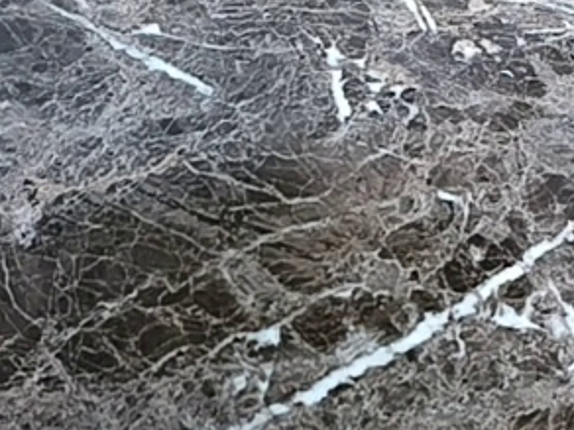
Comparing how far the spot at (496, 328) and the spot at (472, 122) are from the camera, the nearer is the spot at (496, 328).
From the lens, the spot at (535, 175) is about 11 inches away.
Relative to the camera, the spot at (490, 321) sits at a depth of 10 inches.
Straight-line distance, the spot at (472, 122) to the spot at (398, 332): 4 inches.
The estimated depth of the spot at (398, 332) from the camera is 9 inches.
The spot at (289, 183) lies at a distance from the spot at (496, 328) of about 4 inches.
